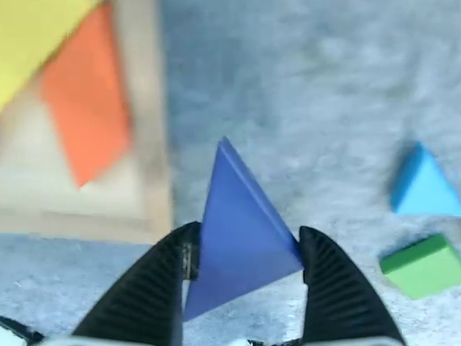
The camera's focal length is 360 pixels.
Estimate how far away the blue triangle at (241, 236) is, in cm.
11.5
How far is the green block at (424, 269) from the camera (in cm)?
17.5
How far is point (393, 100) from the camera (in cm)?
12.8
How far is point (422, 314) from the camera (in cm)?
23.1
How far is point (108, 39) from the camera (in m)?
0.106
